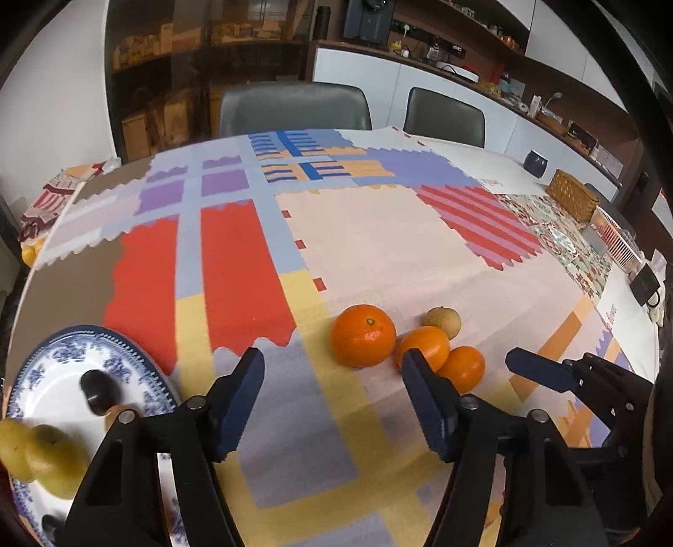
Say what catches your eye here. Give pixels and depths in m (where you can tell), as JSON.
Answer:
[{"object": "largest orange", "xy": [364, 335], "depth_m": 0.144}, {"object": "plate", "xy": [63, 358]}]

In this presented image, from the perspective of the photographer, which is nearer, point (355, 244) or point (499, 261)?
point (355, 244)

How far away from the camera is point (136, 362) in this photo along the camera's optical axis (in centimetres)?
12.4

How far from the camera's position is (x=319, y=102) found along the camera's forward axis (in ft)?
1.595

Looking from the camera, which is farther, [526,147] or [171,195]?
[526,147]

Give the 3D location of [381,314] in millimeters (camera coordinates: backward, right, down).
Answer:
(-154, 29, 17)

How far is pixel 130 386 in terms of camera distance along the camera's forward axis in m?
0.117

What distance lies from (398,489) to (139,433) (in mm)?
135

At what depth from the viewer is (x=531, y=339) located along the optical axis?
0.194m

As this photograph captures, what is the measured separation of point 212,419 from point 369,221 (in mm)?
244

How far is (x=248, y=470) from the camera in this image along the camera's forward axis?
0.364 feet

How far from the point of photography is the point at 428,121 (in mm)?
709

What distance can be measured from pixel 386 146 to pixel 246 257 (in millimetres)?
406

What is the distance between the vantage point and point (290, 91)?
1.479 feet

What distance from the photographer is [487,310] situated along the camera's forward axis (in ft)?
0.691

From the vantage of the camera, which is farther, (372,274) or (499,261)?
(499,261)

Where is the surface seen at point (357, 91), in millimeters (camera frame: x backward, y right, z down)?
(-514, 59, -489)

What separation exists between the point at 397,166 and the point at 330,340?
0.343 meters
